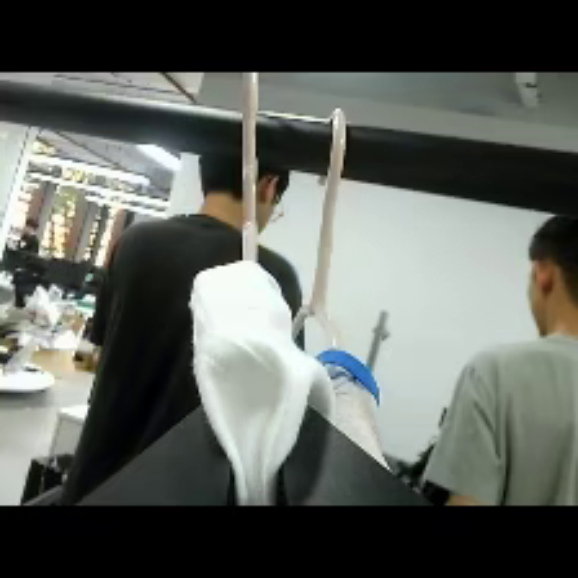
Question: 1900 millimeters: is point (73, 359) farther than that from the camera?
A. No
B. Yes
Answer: B. Yes

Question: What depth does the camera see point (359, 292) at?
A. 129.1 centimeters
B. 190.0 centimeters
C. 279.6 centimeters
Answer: C. 279.6 centimeters

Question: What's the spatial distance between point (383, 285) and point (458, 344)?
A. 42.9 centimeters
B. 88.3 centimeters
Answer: A. 42.9 centimeters

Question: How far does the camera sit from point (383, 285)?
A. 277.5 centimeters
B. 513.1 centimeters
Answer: A. 277.5 centimeters

